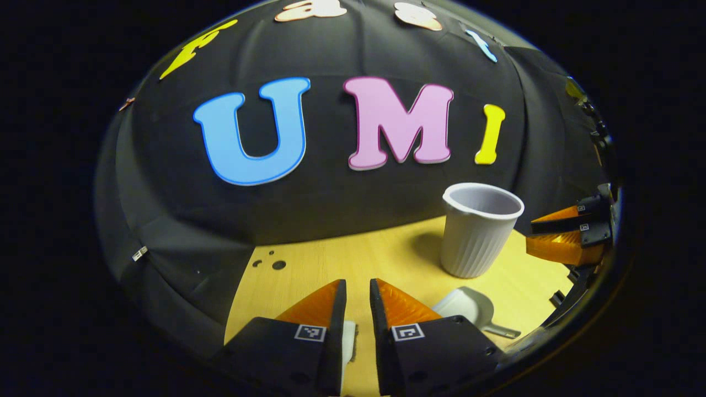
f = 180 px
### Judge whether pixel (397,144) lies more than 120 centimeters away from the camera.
Nope.

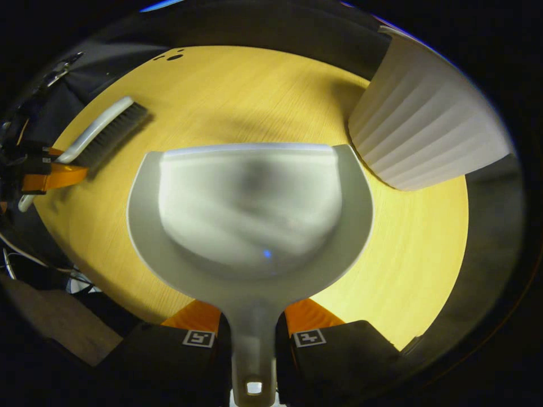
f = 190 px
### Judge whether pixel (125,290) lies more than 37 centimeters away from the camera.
Nope.

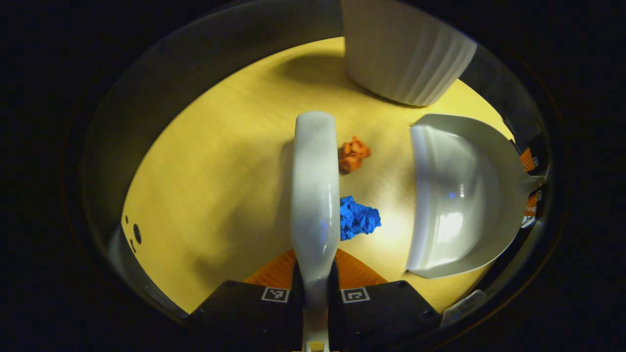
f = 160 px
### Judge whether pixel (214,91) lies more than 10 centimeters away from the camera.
Yep.

